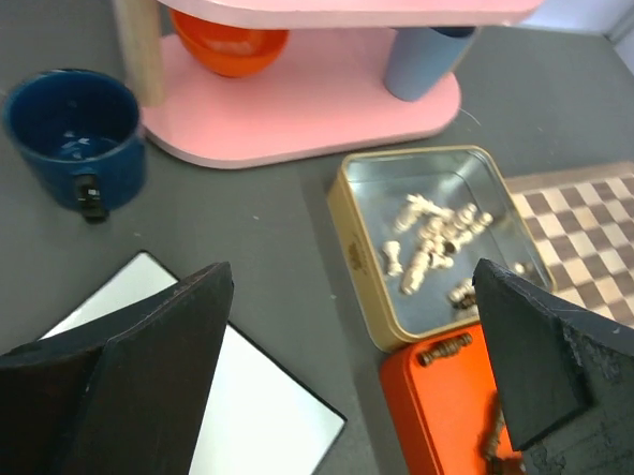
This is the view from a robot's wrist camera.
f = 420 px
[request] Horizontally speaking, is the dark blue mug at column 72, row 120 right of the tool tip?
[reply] no
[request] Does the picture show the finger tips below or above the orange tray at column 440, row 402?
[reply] above
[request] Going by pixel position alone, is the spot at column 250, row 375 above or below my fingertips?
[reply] below
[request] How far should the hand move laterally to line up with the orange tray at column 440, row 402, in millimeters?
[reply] right by 80 mm
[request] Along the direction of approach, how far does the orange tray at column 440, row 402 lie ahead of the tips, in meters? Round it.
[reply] 0.03 m
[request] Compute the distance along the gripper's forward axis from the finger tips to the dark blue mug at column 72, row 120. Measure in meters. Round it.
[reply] 0.20 m
